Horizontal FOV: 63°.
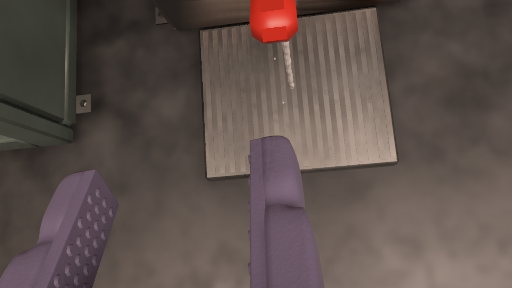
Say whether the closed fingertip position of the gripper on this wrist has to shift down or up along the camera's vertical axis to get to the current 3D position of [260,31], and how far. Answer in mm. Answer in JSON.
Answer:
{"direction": "up", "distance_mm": 52}

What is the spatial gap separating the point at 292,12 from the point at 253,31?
0.018 meters

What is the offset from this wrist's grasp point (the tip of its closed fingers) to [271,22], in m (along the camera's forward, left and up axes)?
(0.053, -0.007, 0.055)

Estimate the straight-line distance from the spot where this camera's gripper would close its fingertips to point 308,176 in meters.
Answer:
0.376

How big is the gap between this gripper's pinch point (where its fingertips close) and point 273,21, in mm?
77

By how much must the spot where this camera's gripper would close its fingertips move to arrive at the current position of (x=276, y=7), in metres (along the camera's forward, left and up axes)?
(0.053, -0.009, 0.061)

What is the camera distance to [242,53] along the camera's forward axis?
505 mm

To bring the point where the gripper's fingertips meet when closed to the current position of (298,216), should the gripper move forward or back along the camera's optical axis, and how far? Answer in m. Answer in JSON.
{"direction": "back", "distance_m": 0.030}

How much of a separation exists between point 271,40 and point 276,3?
0.015 meters

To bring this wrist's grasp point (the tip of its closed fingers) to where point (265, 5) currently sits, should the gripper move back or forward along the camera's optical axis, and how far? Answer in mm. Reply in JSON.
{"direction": "forward", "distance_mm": 56}

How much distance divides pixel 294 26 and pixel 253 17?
0.058 feet

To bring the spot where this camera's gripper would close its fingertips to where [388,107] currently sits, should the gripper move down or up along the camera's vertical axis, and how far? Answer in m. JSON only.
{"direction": "up", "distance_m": 0.046}

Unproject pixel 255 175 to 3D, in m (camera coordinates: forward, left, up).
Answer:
(0.102, 0.000, -0.008)

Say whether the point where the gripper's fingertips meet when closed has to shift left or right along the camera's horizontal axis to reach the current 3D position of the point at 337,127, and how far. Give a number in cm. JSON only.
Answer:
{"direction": "right", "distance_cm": 9.3}

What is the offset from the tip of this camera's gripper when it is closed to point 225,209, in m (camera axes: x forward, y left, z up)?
(0.375, 0.035, -0.073)

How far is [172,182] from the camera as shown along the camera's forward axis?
508mm

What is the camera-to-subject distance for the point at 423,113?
1.587ft

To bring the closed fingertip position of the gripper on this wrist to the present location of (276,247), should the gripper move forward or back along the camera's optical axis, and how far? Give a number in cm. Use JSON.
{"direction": "back", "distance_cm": 3.5}

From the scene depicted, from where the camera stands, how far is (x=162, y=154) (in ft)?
1.693

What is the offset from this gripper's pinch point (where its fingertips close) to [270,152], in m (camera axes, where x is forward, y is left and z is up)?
(-0.012, -0.004, 0.003)
